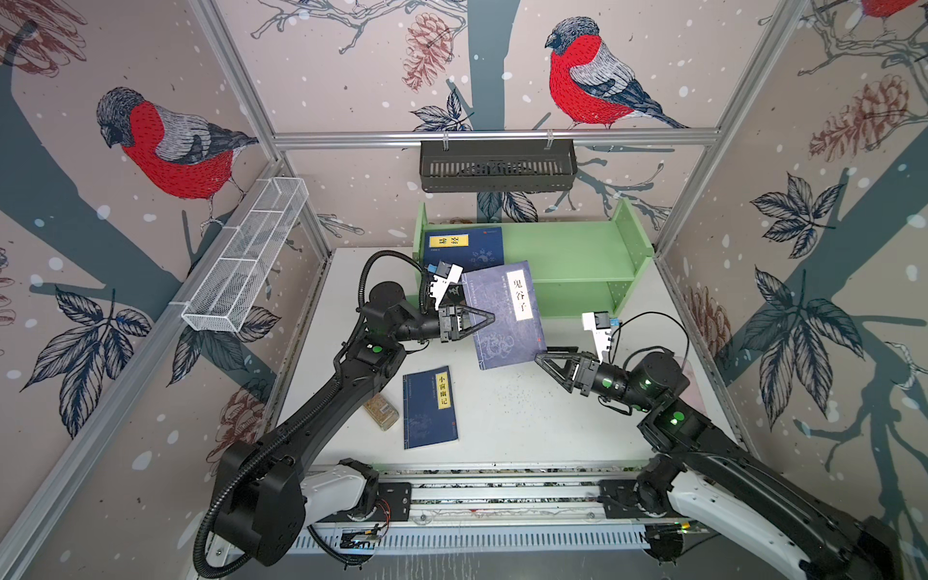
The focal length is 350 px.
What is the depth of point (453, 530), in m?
0.714
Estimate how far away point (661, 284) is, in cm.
113.8
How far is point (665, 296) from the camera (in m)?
1.105
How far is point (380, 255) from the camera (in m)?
0.593
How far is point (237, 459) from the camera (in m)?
0.407
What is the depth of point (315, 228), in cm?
117.2
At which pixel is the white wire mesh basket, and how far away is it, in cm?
(237, 278), 74.9 cm
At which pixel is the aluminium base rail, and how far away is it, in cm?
(457, 508), 73.9 cm
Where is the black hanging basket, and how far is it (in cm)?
(548, 164), 94.9 cm
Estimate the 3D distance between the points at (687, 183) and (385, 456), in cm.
112.9
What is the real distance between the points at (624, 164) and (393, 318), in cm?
82.7
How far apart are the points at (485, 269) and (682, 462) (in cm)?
44.1
